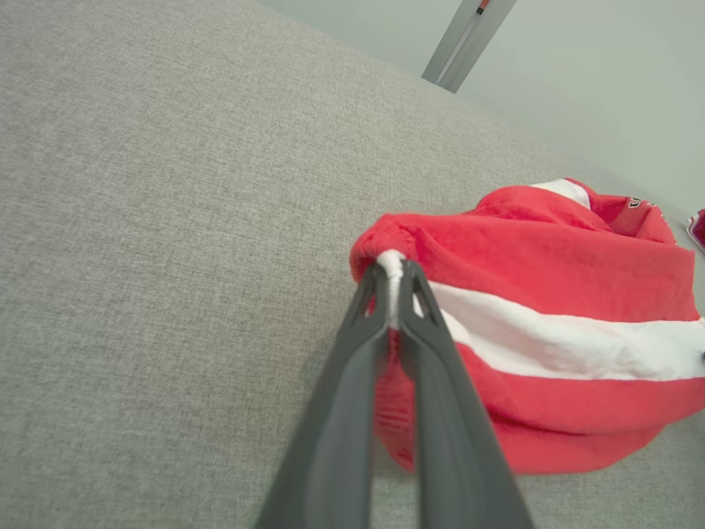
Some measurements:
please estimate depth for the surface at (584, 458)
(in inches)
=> 6.6 inches
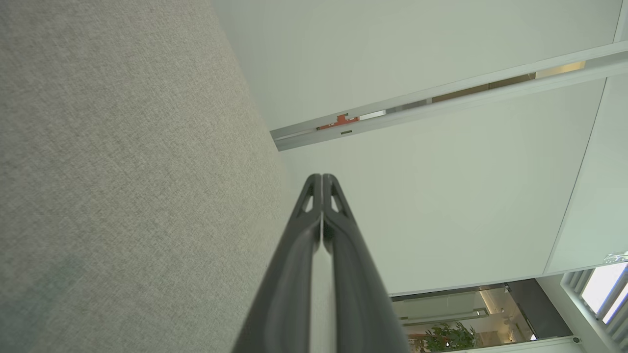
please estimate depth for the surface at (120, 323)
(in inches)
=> 5.6 inches
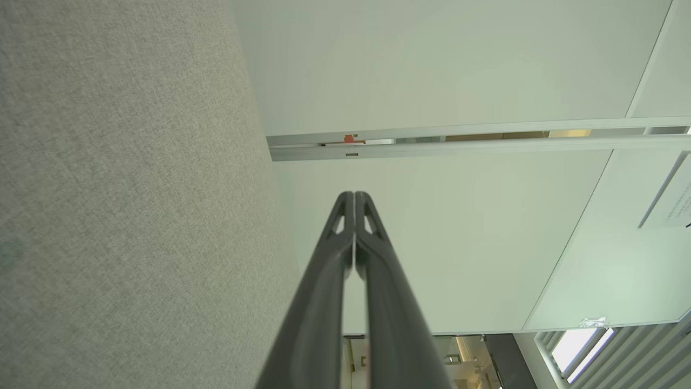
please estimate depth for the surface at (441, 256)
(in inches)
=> 38.1 inches
